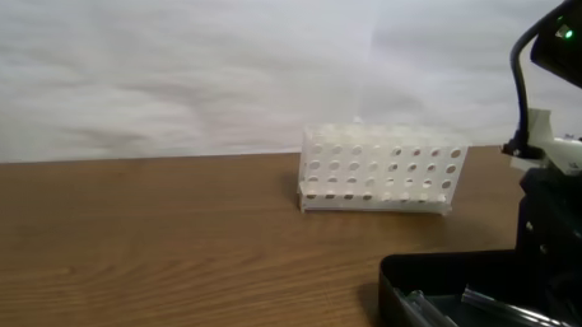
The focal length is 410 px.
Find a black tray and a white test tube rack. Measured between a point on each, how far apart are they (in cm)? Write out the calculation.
Black tray: pixel (397, 308), depth ≈ 30.6 cm
White test tube rack: pixel (381, 171), depth ≈ 48.1 cm
Gap across the image ≈ 12.9 cm
Depth gap = 48.1 − 30.6 = 17.5 cm
Distance = √(gap across the image² + depth gap²) = √(12.9² + 17.5²) = 21.7 cm
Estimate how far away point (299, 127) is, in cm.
63.4
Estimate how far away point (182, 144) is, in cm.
62.6
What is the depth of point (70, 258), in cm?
41.5
